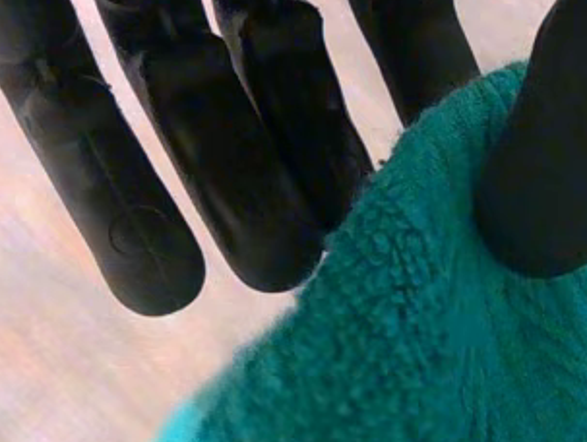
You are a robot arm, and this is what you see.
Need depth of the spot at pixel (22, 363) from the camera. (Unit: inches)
24.0 in.
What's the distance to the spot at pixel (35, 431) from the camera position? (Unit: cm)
60.1 cm.
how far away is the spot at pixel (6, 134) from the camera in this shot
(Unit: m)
0.634 m.
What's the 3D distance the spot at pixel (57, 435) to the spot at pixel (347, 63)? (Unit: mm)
377 mm.
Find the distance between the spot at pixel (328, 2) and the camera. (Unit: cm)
64.3 cm.
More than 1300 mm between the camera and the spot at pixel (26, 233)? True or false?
False.
